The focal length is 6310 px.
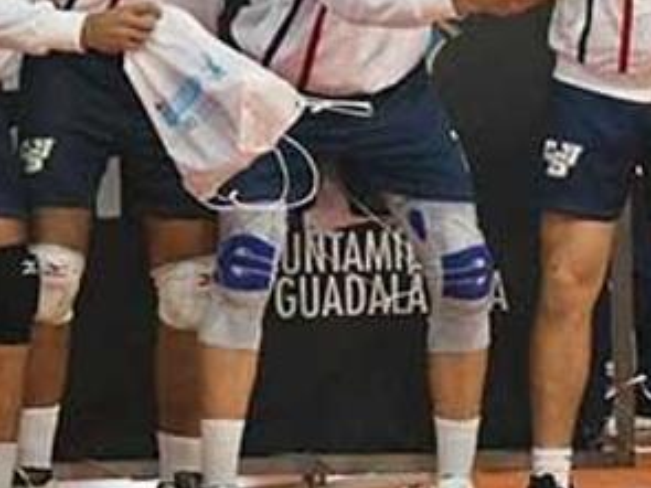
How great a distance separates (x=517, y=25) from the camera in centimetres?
1514

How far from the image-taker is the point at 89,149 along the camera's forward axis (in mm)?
13724

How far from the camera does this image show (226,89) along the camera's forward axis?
12954 mm

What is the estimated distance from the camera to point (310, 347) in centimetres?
1523

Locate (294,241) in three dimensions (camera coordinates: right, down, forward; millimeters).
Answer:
(-74, -5, 15042)

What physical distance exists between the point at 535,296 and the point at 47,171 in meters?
1.94

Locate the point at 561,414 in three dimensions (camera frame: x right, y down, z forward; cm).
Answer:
(52, 37, 1386)

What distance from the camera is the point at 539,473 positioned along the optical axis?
1390 cm

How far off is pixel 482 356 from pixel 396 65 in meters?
0.69

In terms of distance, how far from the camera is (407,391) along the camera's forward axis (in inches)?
603

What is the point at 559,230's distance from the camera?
45.5 feet

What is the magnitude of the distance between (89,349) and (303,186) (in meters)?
1.60

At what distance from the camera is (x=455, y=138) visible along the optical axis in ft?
46.6

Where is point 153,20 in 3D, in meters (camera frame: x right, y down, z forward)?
(-0.36, -0.46, 13.14)

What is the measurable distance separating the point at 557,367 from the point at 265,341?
150 centimetres

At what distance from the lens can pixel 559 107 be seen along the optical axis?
13.9m

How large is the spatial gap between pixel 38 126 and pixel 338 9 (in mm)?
837

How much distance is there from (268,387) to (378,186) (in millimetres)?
1518
